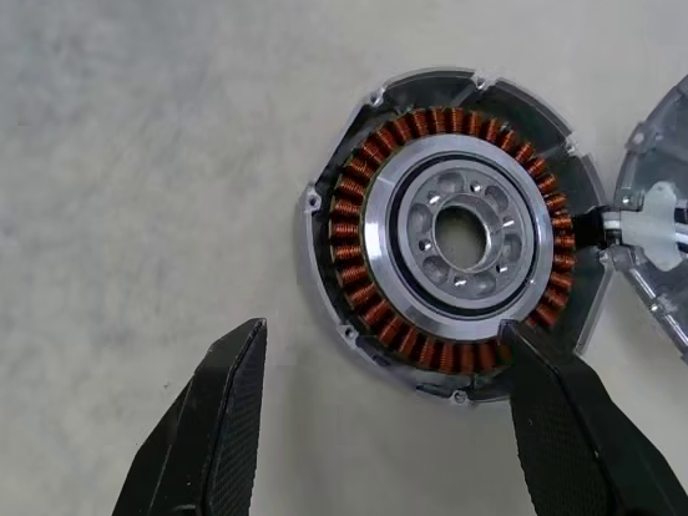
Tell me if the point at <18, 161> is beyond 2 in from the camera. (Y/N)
Y
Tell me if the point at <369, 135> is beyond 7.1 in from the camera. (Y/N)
N
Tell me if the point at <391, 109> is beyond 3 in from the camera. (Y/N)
Y
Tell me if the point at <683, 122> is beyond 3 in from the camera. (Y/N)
Y
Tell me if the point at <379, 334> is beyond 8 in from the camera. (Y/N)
N
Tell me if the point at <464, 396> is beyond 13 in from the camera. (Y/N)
N
